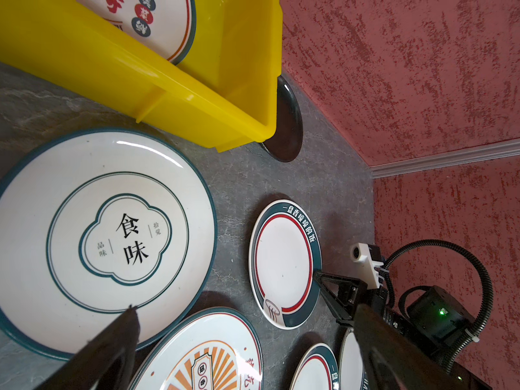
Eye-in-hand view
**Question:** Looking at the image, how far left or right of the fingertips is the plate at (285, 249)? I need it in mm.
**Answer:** My estimate is 67 mm right.

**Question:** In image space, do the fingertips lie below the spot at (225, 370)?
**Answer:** No.

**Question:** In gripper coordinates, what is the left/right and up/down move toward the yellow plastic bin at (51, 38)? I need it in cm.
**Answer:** Aligning the claw with the yellow plastic bin at (51, 38) in the gripper's frame takes 11.3 cm left and 10.6 cm up.

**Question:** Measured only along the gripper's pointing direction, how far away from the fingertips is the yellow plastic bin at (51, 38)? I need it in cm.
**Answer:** About 9.3 cm.

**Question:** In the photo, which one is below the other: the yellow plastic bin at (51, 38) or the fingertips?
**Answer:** In the photo, the fingertips are below the yellow plastic bin at (51, 38).

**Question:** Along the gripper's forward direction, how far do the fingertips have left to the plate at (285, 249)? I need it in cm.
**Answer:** Close to 22.8 cm.

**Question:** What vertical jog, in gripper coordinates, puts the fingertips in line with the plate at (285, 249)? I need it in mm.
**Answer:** The TCP, moving up or down in the gripper's own frame to center on the plate at (285, 249), needs to go 156 mm down.

